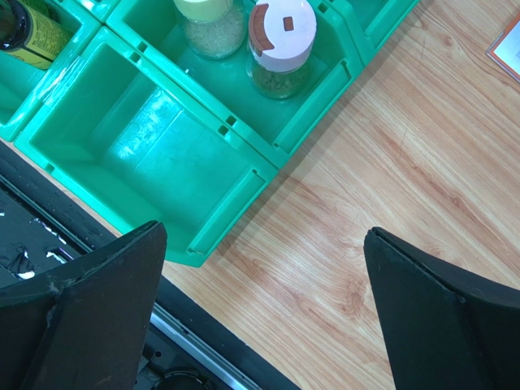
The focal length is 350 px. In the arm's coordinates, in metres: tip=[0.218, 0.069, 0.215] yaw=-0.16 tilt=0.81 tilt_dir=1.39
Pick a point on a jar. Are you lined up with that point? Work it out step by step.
Jar: at (281, 18)
Where the gripper would land, going straight down: (262, 196)
Gap right in the picture ≈ 0.013 m
Gap up in the picture ≈ 0.131 m
Picture right, in the arm's axes = (cos(yaw), sin(yaw)) = (cos(-0.16), sin(-0.16)) = (0.987, -0.159)
Picture up, in the arm's axes = (-sin(yaw), cos(yaw)) = (0.159, 0.987)
Move = gap right × picture right + gap up × picture up = 0.013 × (0.987, -0.159) + 0.131 × (0.159, 0.987) = (0.034, 0.127) m
New position = tip + move = (0.218, 0.069) + (0.034, 0.127) = (0.252, 0.196) m
Length of the move = √(0.034² + 0.127²) = 0.131 m
Lined up (within 0.02 m)? 0.131 ≥ 0.02, so no
